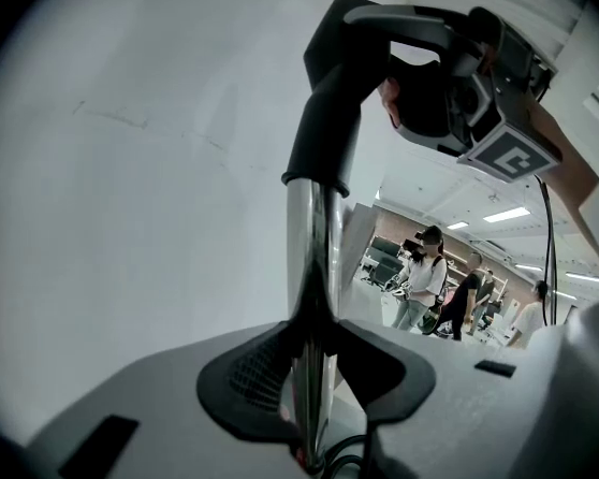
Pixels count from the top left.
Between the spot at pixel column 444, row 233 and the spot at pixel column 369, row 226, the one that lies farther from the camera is the spot at pixel column 444, row 233.
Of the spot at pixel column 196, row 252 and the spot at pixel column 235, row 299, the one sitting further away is the spot at pixel column 235, row 299.
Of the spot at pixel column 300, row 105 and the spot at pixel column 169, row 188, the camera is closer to the spot at pixel column 169, row 188.
